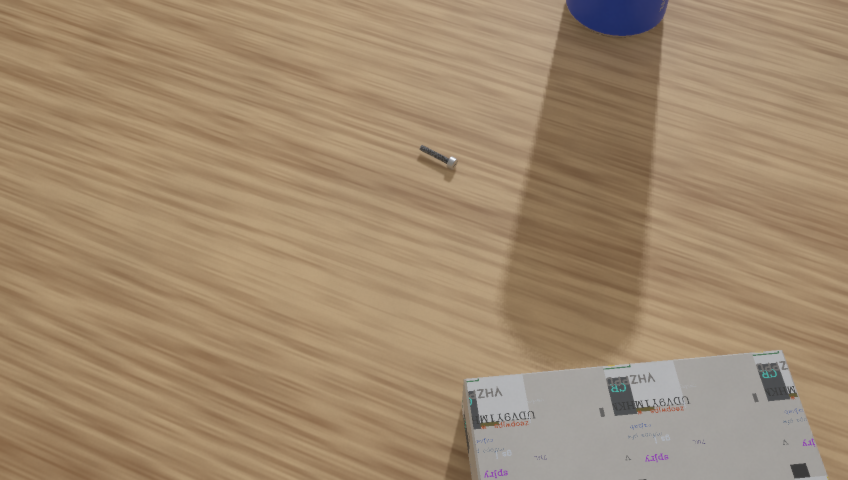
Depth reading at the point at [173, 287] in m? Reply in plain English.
The depth is 0.42 m.
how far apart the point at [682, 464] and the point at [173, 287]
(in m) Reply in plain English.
About 0.22 m apart.
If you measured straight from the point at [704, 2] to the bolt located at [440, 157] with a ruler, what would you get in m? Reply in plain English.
About 0.18 m, straight-line.
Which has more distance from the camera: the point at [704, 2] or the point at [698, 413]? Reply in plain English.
That would be the point at [704, 2].
